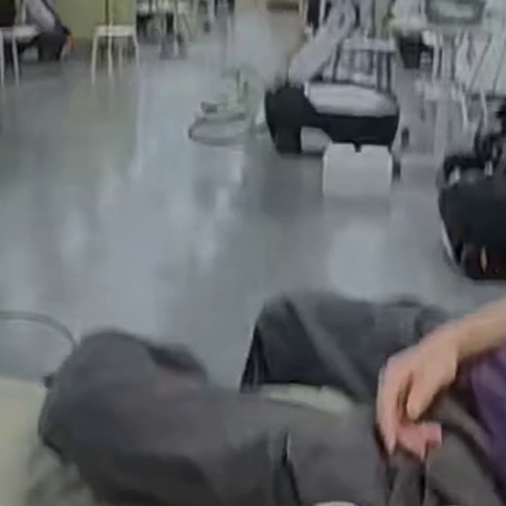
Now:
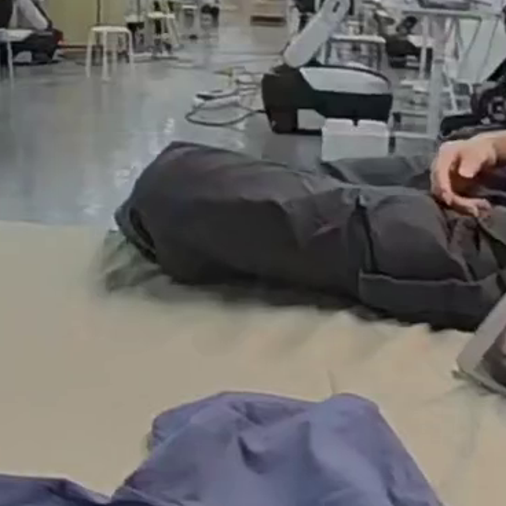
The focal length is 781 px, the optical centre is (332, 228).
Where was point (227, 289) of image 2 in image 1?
out of view
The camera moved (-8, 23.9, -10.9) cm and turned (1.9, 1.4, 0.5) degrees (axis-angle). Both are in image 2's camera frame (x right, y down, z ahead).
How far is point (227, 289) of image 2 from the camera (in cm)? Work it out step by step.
Match in image 1: out of view, so can't triangulate
Depth ≈ 81.4 cm
